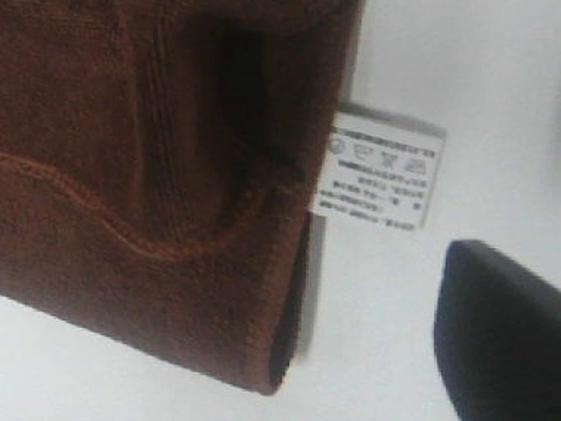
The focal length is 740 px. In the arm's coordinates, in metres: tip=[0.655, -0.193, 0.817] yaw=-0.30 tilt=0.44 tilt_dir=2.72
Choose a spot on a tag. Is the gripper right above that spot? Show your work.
Tag: pixel (377, 167)
Spot straight below the gripper: (295, 164)
Offset right in the picture ≈ 0.018 m
Offset up in the picture ≈ 0.000 m
Picture right, in the arm's axes = (cos(yaw), sin(yaw)) = (cos(-0.30), sin(-0.30)) = (0.955, -0.296)
Picture up, in the arm's axes = (-sin(yaw), cos(yaw)) = (0.296, 0.955)
Move = offset right × picture right + offset up × picture up = 0.018 × (0.955, -0.296) + 0.000 × (0.296, 0.955) = (0.017, -0.005) m
Goal = tip + move = (0.655, -0.193) + (0.017, -0.005) = (0.672, -0.198) m
Distance to move = √(0.017² + (-0.005)²) = 0.018 m
Lined up (within 0.02 m)? 0.018 < 0.02, so yes
